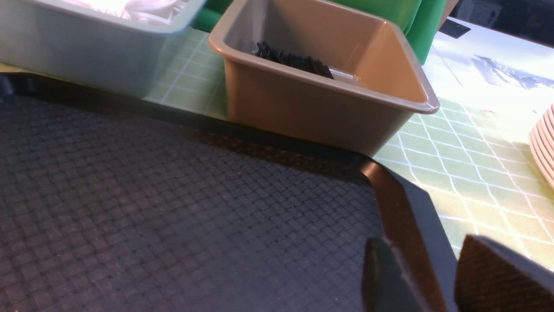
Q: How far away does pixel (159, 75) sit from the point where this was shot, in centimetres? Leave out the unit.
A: 46
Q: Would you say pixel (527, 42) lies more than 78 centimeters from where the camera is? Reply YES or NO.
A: YES
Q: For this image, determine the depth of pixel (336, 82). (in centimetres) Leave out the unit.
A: 37
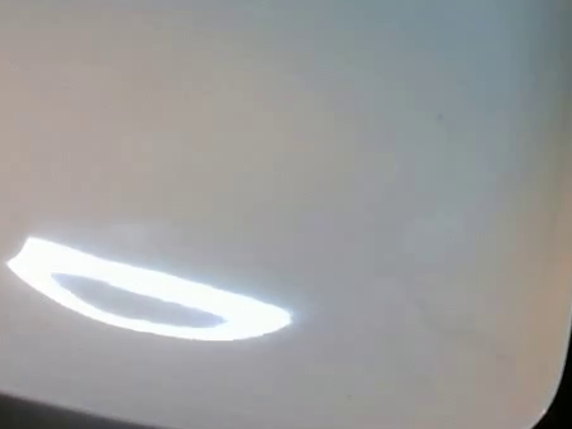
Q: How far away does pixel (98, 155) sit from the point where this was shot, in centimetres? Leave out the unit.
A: 34
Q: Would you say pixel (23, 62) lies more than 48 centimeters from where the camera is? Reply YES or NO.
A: NO
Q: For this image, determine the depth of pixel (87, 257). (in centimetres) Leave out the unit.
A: 33
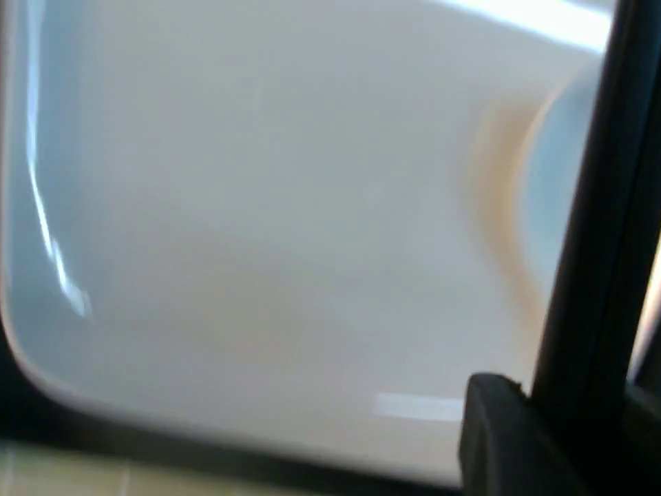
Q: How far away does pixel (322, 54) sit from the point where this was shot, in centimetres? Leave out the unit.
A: 22
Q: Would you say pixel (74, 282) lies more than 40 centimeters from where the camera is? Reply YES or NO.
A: NO
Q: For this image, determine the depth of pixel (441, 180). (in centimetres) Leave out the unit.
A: 24
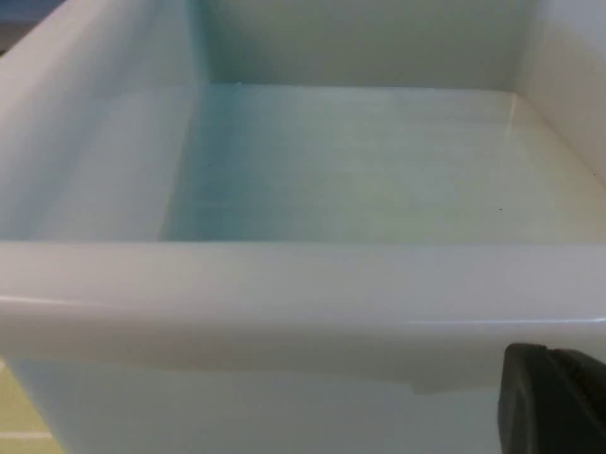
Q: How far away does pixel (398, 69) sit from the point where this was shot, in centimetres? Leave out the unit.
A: 57
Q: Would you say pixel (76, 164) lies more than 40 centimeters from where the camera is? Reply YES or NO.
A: NO
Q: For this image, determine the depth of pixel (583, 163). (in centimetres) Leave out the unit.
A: 46
